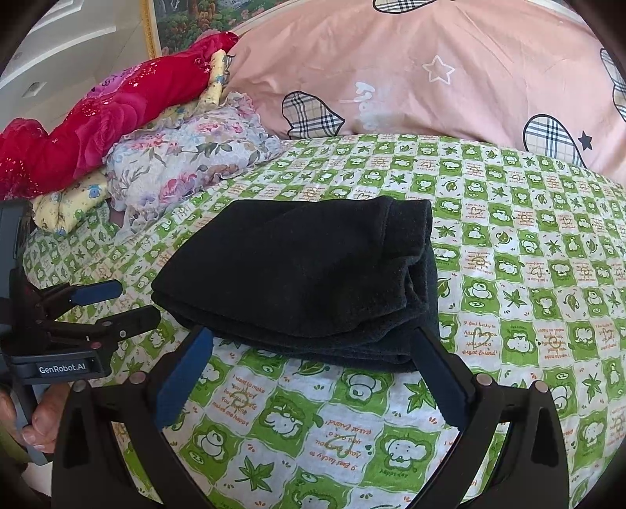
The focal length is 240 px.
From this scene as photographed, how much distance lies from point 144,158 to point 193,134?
13.0 cm

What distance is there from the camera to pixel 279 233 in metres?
0.190

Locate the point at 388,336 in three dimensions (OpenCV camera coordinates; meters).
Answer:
(0.047, 0.047, 0.134)

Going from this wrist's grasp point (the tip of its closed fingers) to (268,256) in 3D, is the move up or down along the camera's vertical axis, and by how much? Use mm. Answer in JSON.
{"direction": "up", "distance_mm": 37}

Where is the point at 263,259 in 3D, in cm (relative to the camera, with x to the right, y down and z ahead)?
(-3.5, 0.2, 17.7)

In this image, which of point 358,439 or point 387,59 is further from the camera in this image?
point 387,59

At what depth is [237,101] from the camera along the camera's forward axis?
0.548 m

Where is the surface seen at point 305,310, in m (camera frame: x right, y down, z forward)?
(-0.003, 0.032, 0.144)

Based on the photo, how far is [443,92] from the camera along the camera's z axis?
31.2 cm

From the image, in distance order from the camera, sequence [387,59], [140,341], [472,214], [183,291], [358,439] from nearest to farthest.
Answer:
[358,439] → [183,291] → [140,341] → [472,214] → [387,59]

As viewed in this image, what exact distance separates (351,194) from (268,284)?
219 mm

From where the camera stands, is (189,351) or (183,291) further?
(183,291)

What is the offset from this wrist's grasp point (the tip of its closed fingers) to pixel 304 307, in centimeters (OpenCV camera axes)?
(-0.4, -0.5, 1.6)

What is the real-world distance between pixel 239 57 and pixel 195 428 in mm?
733

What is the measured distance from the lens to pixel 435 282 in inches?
6.26

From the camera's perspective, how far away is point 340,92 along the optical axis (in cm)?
40.9

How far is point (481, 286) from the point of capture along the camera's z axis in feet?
0.592

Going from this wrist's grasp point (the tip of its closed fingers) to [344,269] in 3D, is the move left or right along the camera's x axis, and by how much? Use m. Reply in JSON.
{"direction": "right", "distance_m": 0.021}

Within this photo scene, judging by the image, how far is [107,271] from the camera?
317 mm

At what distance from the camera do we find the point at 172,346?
0.634ft

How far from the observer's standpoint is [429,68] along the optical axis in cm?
29.8

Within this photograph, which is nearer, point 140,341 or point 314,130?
point 140,341

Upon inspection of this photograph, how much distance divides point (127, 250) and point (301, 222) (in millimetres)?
378

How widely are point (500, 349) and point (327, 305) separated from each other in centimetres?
14.1

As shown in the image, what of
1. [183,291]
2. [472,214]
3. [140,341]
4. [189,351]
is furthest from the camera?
[472,214]

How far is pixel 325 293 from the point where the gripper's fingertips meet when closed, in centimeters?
2.4

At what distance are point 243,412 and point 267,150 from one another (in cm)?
54.3
